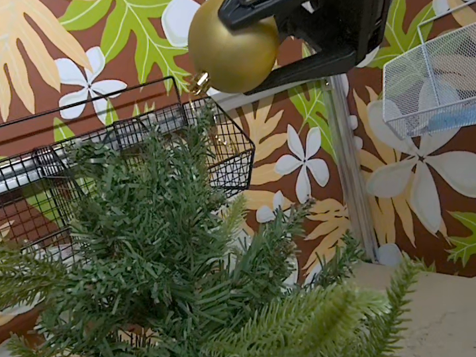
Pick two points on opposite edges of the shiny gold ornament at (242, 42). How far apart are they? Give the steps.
Real span ≈ 5.4 cm
Edge pixels: (189, 42), (279, 42)
Span in pixels = 279 − 189 = 90 px
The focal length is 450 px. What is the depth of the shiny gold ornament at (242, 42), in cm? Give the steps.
Depth = focal length × real span ÷ span in pixels = 450 × 5.4 ÷ 90 = 27.0 cm
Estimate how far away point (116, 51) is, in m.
0.636
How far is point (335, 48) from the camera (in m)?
0.297
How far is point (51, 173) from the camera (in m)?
0.567
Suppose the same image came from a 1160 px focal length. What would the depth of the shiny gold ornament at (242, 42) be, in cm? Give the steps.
Depth = focal length × real span ÷ span in pixels = 1160 × 5.4 ÷ 90 = 69.6 cm
